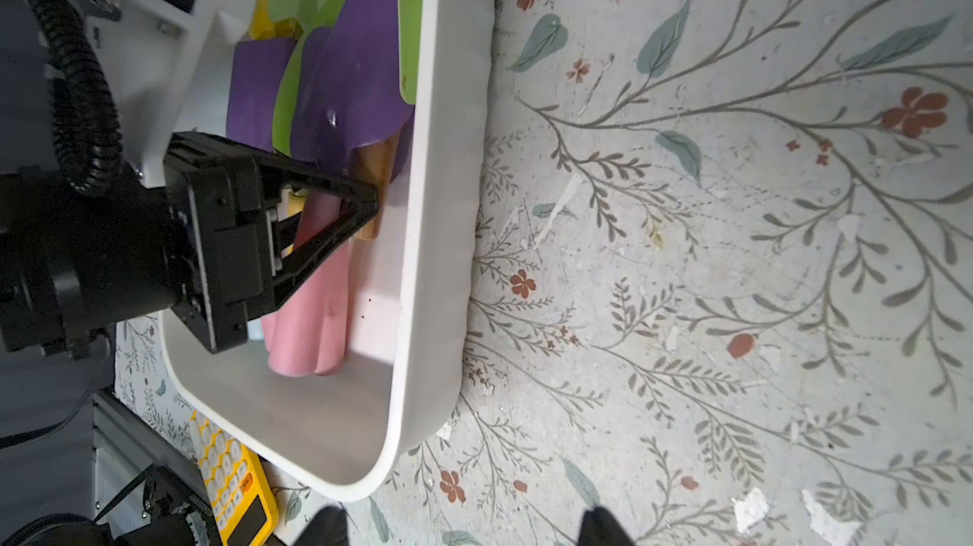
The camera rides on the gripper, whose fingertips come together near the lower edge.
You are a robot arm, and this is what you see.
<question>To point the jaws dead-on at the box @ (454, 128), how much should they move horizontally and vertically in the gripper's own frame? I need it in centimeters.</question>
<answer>Left 0.8cm / up 3.6cm.</answer>
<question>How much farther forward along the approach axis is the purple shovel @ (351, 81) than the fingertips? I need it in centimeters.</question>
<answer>21.4cm.</answer>
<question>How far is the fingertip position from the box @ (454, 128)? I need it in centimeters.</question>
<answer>16.5cm.</answer>
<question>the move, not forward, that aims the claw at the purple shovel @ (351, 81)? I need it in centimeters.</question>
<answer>Left 6.4cm / up 4.7cm.</answer>
